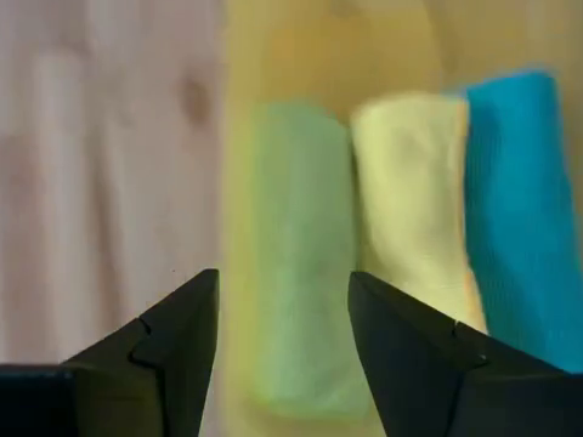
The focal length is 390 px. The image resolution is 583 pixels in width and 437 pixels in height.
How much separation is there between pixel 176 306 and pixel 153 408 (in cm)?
2.7

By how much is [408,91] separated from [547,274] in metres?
0.120

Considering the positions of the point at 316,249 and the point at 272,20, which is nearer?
the point at 316,249

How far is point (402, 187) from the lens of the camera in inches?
7.56

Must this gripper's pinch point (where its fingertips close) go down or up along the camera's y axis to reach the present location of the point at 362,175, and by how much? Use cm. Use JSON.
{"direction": "up", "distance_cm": 4.2}

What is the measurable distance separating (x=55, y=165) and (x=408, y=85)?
0.218m

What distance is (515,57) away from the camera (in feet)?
0.774

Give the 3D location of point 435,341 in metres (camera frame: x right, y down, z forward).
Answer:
(0.025, 0.021, 0.070)

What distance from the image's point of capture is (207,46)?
9.41 inches

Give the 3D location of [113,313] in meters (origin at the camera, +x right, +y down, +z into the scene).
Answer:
(-0.104, 0.056, 0.220)

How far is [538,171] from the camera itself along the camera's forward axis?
0.199 m

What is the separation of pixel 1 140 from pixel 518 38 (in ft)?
1.043

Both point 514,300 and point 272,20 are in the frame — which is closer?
point 514,300

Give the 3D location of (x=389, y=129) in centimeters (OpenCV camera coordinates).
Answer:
(4.7, -4.4, 19.7)

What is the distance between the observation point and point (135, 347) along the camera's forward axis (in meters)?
0.060

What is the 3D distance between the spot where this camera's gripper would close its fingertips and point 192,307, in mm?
38

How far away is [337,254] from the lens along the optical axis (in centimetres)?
19.7

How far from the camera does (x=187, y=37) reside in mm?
240

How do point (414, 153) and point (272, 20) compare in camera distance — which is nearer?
point (414, 153)

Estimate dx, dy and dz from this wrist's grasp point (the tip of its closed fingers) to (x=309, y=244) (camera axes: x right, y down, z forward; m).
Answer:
(0.008, -0.007, 0.083)

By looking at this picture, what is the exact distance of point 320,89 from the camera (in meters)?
0.235

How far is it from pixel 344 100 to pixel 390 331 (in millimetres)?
177

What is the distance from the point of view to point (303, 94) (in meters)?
0.235

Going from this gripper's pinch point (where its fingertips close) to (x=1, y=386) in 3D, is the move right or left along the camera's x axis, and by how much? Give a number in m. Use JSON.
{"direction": "left", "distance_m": 0.026}

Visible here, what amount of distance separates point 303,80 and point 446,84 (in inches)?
3.24
